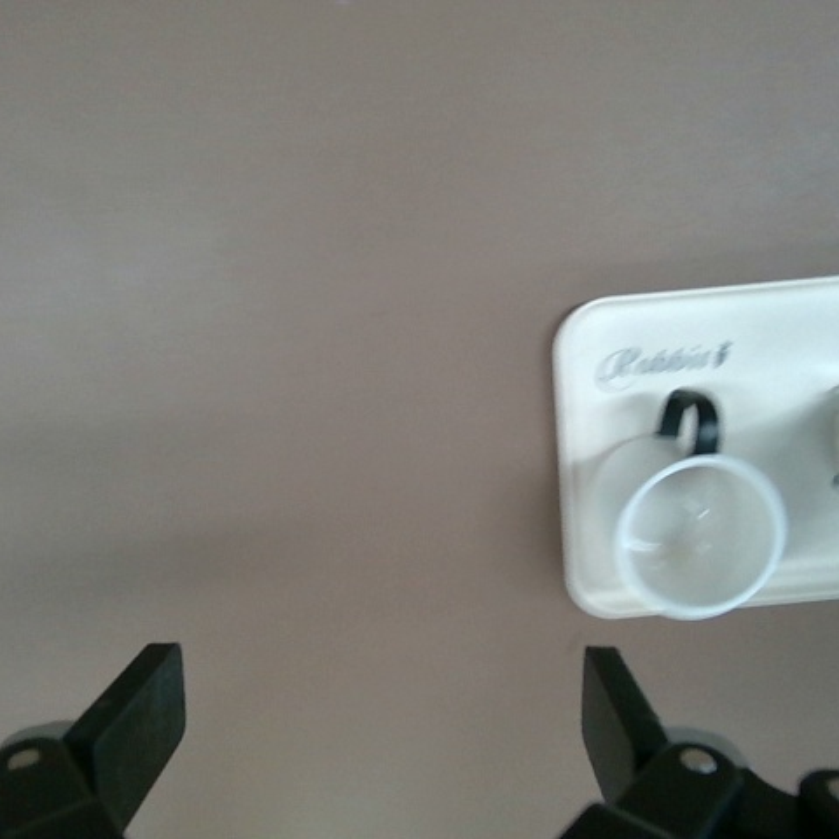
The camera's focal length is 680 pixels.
If the image centre were the origin and the x-axis pointed left, would the cup's x value be negative or positive?
=> negative
Rotating the image by a half turn, which half holds the black handle, right or left?
=> left
From the camera's perspective, if the gripper moves sideways to knock the black handle aside, is the gripper side farthest from the black handle its left or right?
=> left
If a conveyor moved the cup sideways until it reached the gripper, would it carry the cup right or left in the camera image?
=> left
